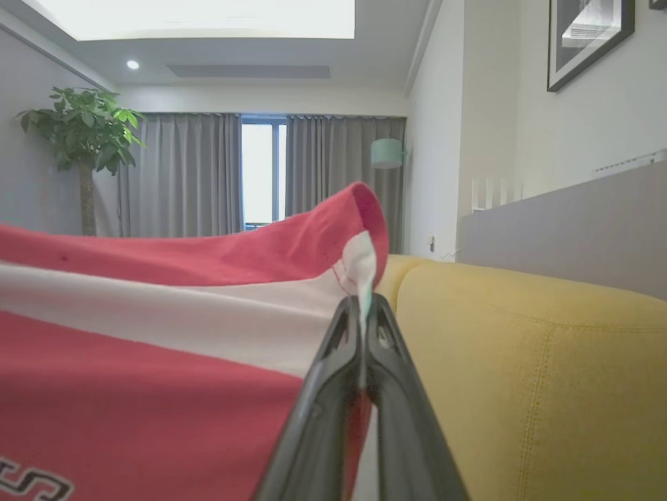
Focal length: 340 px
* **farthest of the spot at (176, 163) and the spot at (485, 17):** the spot at (176, 163)
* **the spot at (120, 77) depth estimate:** 3.60 m
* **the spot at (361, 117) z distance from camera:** 3.61 m
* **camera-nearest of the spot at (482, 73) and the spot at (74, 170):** the spot at (482, 73)
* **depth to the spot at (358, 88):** 3.59 m
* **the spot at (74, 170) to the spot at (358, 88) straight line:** 2.74 m
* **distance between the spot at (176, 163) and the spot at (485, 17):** 3.15 m
